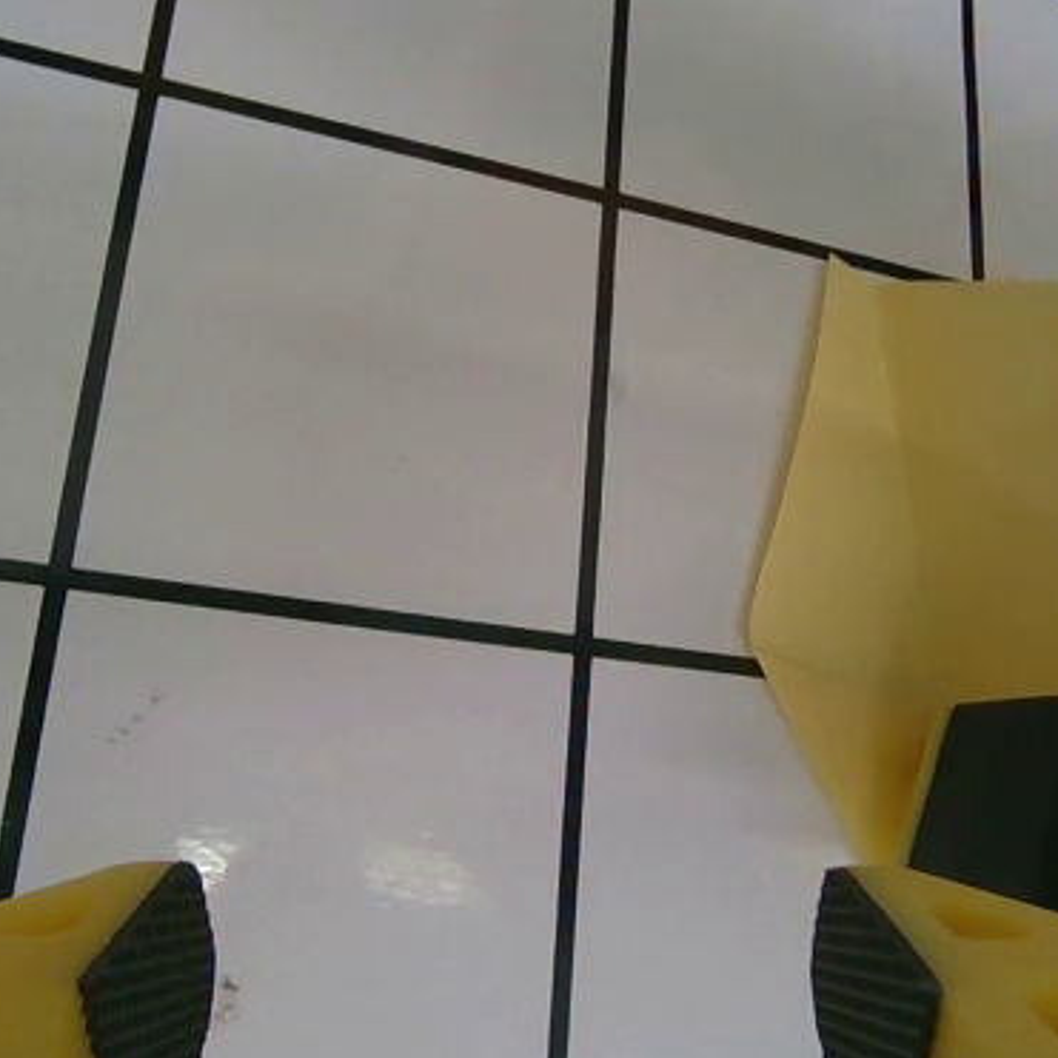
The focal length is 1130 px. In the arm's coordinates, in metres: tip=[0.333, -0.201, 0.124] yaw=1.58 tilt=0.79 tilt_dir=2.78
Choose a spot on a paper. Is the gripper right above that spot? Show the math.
Paper: at (988, 471)
Spot straight below the gripper: (282, 856)
Gap right in the image ≈ 0.162 m
Gap up in the image ≈ 0.086 m
Image right, in the arm's axes = (cos(yaw), sin(yaw)) = (cos(1.58), sin(1.58)) = (-0.009, 1.000)
Image up, in the arm's axes = (-sin(yaw), cos(yaw)) = (-1.000, -0.009)
Move = gap right · image right + gap up · image up = 0.162 · (-0.009, 1.000) + 0.086 · (-1.000, -0.009) = (-0.087, 0.161) m
Goal = tip + move = (0.333, -0.201) + (-0.087, 0.161) = (0.246, -0.040) m
Distance to move = √((-0.087)² + 0.161²) = 0.183 m
Lined up (within 0.02 m)? 0.183 ≥ 0.02, so no
